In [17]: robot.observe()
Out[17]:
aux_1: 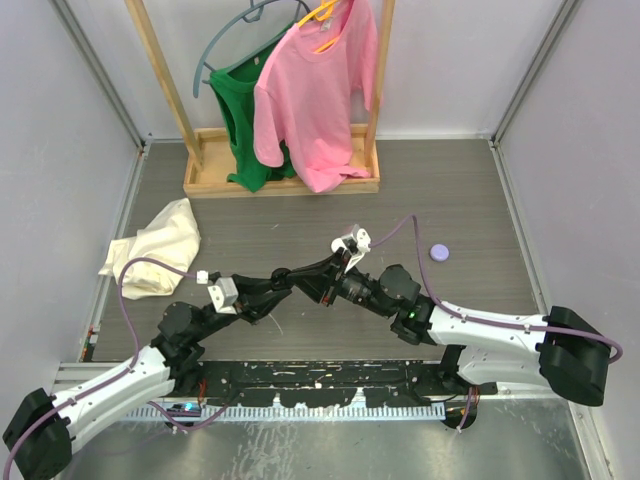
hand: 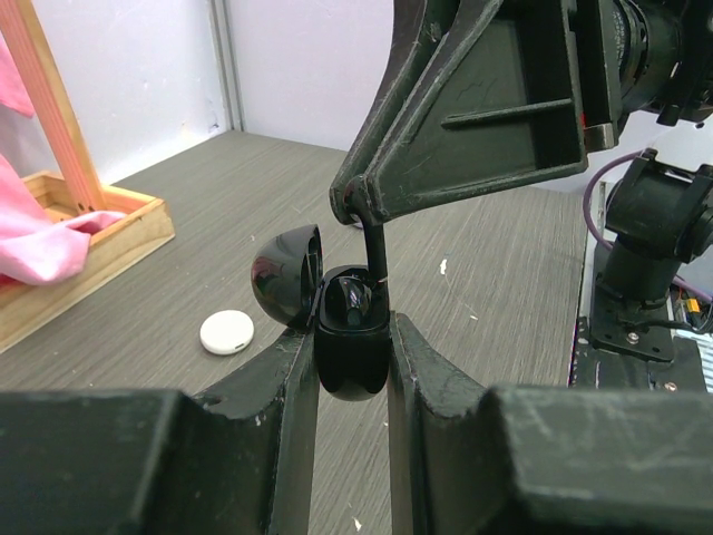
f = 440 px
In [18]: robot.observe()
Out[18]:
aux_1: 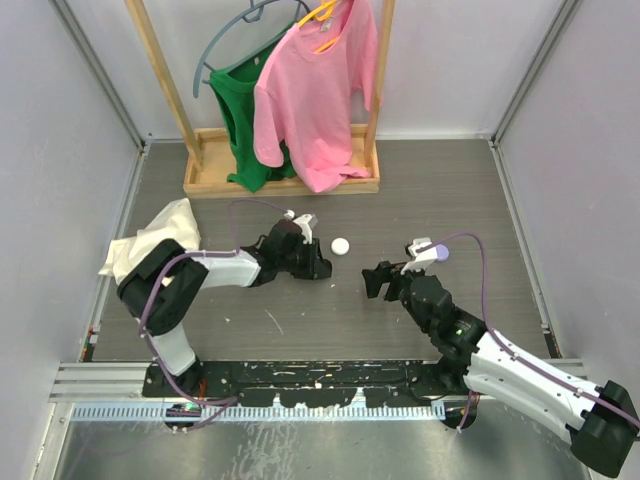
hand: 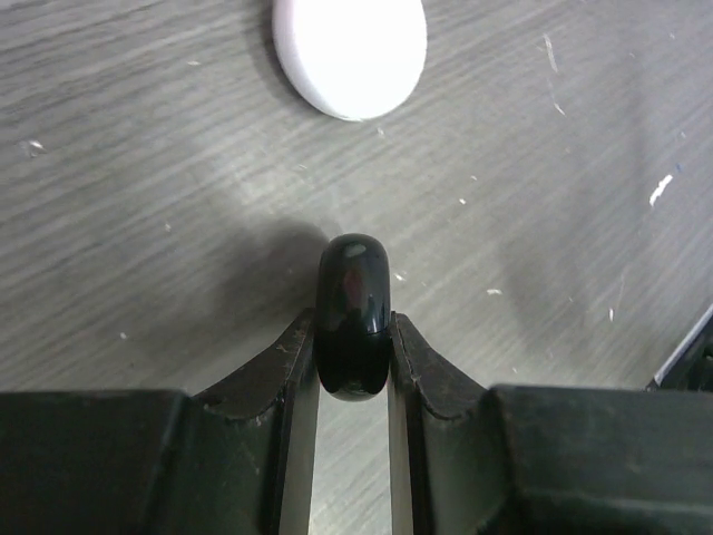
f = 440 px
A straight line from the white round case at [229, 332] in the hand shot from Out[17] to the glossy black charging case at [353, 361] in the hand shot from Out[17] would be 320 millimetres long.
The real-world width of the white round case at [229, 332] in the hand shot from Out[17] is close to 49 millimetres.
